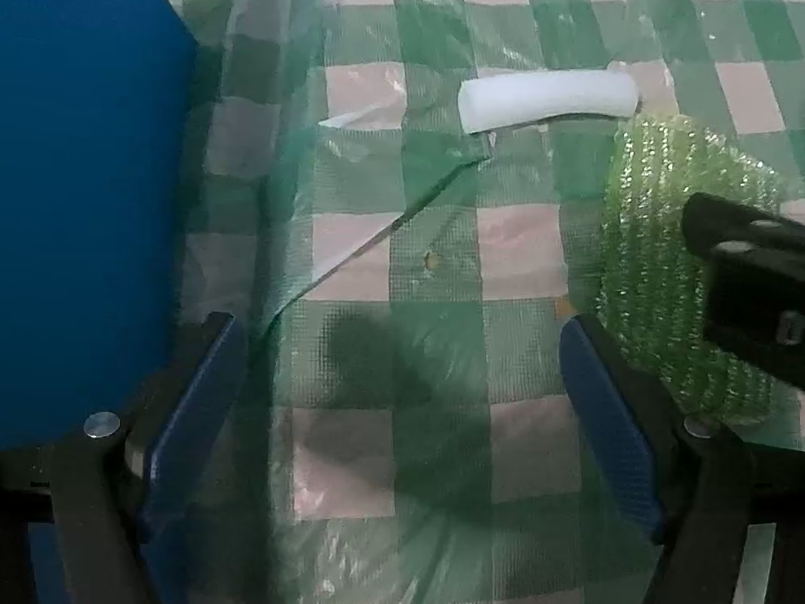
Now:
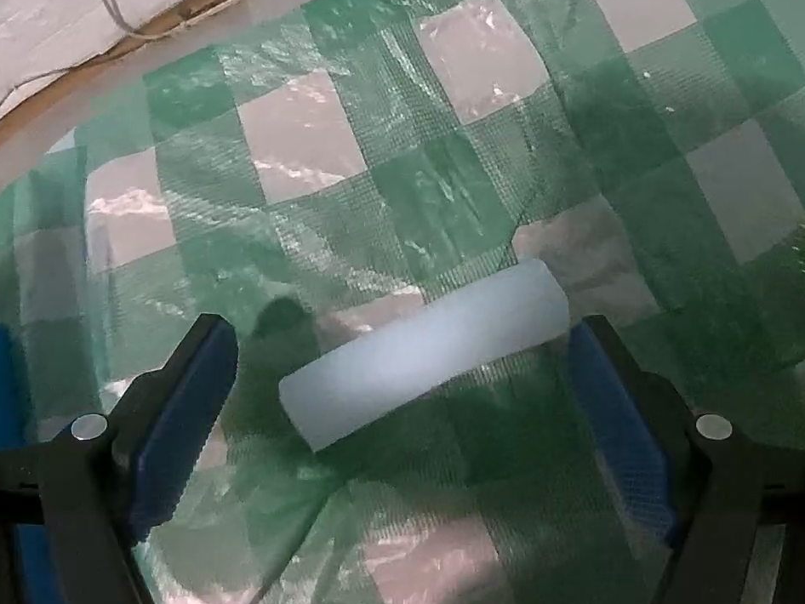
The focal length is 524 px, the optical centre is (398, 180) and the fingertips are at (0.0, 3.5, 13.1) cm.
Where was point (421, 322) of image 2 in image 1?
[554, 77]
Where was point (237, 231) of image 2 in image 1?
[439, 9]
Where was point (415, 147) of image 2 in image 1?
[561, 2]
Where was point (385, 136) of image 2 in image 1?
out of view
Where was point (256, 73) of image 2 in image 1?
out of view
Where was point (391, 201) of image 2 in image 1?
[540, 23]
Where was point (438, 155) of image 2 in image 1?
[574, 10]
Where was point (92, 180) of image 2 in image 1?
out of view
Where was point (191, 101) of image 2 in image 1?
out of view
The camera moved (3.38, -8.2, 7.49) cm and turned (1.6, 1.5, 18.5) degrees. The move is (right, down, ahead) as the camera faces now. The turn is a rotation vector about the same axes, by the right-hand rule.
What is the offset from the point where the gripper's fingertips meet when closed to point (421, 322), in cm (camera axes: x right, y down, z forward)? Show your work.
Match in image 1: (554, 77)
Lens distortion: small
Corrected for the turn = (554, 77) rotated by (-1.6, -1.5, -18.5) degrees = (501, 51)
Shift in y = 51 - 322 = -271 px
Pixels from centre = 51 - 180 = -129 px
Depth = (focal length * move down - pixels from centre * move ahead) / shift = (524 * (-8.2) - (-129) * 7.49) / (-271) = (-4296.8 - (-966.21)) / (-271) = -3330.59 / (-271) = 12.3 cm
Right of the camera = (x - centre x) * depth / focal length = (421 - 398) * 12.3 / 524 = 0.5 cm
Down from the camera = (y - centre y) * depth / focal length = (322 - 180) * 12.3 / 524 = 3.3 cm
From the fingertips = (right, down, depth) - fingertips = (0.5, 3.3, 12.3) - (0.0, 3.5, 13.1) = (0.5, -0.2, -0.8) cm
Would closing now pinch that exact spot? yes
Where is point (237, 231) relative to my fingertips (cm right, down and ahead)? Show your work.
Match in image 1: (439, 9)
Lens distortion: small
Corrected for the turn = (439, 9) rotated by (-1.6, -1.5, -18.5) degrees = (372, 23)
Shift in y = 23 - 231 = -208 px
Pixels from centre = 23 - 180 = -157 px
Depth = (focal length * move down - pixels from centre * move ahead) / shift = (524 * (-8.2) - (-157) * 7.49) / (-208) = (-4296.8 - (-1175.93)) / (-208) = -3120.87 / (-208) = 15.0 cm
Right of the camera ≈ -4.8 cm
Down from the camera ≈ 1.5 cm
From the fingertips = (right, down, depth) - fingertips = (-4.8, 1.5, 15.0) - (0.0, 3.5, 13.1) = (-4.8, -2.0, 1.9) cm
Would closing now pinch that exact spot? no
